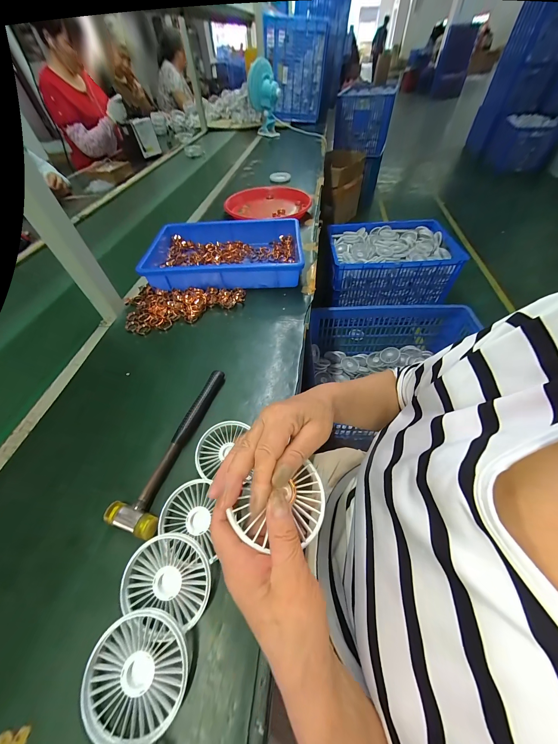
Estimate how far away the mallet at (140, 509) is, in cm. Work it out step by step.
Edges: (217, 370), (140, 540)
Actual size ≈ 27.5 cm
Size in pixels = sqrt((217 - 140)^2 + (540 - 370)^2) = 187 px
Focal length ≈ 250 px
Distance from the camera = focal length * actual size / size in pixels = 250 * 27.5 / 187 = 36.8 cm
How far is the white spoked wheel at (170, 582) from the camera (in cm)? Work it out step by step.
Edges: (183, 534), (184, 631)
Actual size ≈ 10.2 cm
Size in pixels = sqrt((184 - 183)^2 + (631 - 534)^2) = 97 px
Distance from the camera = focal length * actual size / size in pixels = 250 * 10.2 / 97 = 26.3 cm
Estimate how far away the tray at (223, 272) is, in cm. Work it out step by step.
Edges: (135, 268), (304, 261)
Actual size ≈ 43.0 cm
Size in pixels = sqrt((304 - 135)^2 + (268 - 261)^2) = 169 px
Distance from the camera = focal length * actual size / size in pixels = 250 * 43.0 / 169 = 63.6 cm
